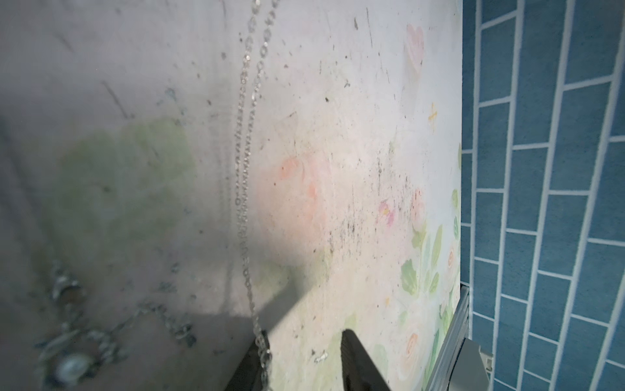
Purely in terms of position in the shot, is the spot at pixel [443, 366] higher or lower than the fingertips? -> lower
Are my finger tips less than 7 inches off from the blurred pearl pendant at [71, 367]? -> yep
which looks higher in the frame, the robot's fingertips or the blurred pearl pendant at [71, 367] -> the robot's fingertips
